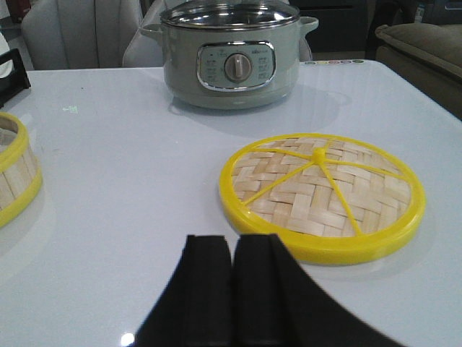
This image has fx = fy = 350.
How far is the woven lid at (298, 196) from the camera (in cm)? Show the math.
Physical size ~ 20.5 cm
Edges: (219, 188), (424, 209)
Size in the image = sqrt((424 - 219)**2 + (209 - 188)**2) = 206 px
Depth = focal length * physical size / size in the image = 350 * 20.5 / 206 = 34.8 cm
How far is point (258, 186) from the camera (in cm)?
37.6
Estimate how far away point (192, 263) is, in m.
0.099
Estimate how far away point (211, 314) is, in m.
0.080
